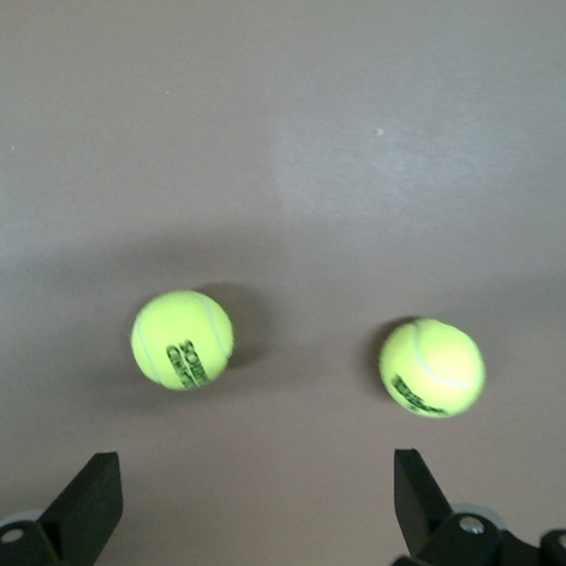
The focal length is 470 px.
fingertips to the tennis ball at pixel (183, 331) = 0.054 m to the left; 0.019 m up; 0.132 m forward.
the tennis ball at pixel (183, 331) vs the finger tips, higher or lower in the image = Higher.
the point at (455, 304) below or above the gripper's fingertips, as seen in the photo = Above.
